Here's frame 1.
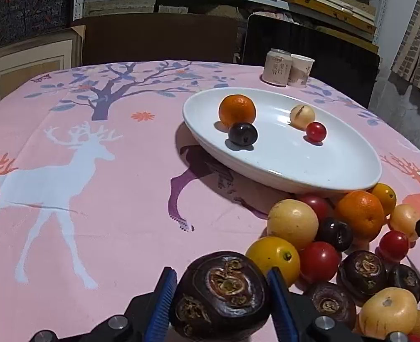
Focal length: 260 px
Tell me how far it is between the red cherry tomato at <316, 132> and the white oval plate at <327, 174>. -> 7.8 cm.
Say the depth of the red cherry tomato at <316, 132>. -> 32.8 cm.
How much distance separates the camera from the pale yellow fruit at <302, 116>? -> 35.8 cm.
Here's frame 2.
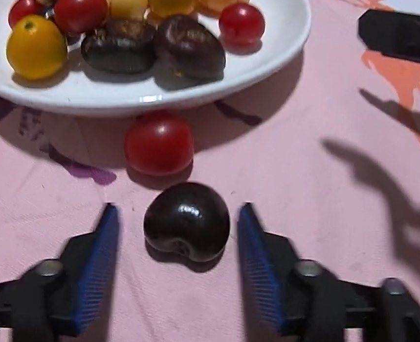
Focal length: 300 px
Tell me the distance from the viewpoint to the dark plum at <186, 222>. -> 10.6 cm.
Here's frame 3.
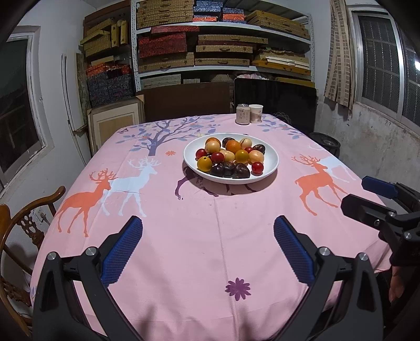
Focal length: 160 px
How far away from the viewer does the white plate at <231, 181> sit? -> 32.5 cm.
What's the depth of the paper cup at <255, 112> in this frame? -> 69.9 cm.
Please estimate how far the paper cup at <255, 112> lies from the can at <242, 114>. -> 7.1 cm.
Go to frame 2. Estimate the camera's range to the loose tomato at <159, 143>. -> 12.4 cm.
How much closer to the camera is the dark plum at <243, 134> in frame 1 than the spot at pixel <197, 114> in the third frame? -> 120.9 cm.
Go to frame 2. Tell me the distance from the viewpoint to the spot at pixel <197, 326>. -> 10.9 cm.
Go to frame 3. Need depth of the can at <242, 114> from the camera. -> 68.6 cm.
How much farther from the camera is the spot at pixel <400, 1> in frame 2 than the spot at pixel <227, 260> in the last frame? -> 6.2 cm.
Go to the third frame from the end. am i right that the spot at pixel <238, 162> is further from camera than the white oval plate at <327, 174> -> No.
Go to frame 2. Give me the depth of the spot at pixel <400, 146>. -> 16.4 cm.
